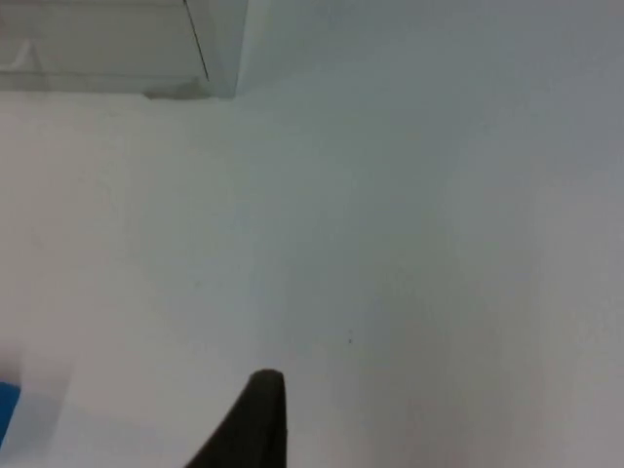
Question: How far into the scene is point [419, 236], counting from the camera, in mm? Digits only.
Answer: 418

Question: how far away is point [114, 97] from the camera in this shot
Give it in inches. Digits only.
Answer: 18.7

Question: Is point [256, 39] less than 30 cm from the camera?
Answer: no

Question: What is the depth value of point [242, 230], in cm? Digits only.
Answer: 42.5

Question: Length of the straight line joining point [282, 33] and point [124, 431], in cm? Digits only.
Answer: 33.0

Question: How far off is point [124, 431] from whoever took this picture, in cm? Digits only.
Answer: 37.6

